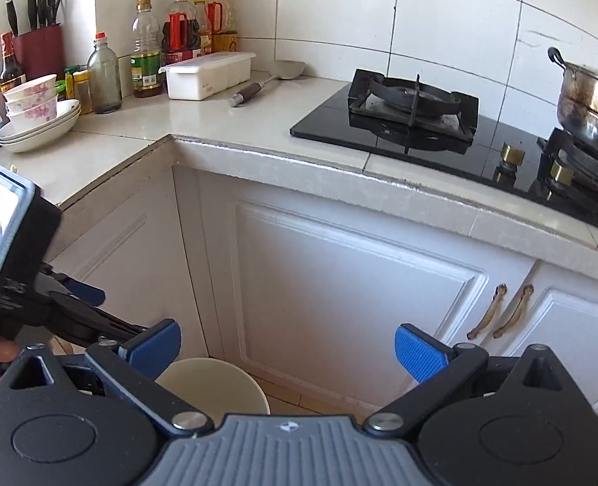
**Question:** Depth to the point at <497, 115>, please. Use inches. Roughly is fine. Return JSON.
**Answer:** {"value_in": 29}

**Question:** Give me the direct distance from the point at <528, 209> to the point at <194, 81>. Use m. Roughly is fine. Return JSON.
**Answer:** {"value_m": 0.62}

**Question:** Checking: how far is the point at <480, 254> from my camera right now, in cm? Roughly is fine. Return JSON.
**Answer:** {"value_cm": 45}

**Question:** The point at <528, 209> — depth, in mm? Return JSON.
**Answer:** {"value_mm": 375}

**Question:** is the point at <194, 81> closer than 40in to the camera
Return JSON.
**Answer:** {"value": true}

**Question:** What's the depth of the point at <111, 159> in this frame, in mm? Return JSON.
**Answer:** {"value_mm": 397}

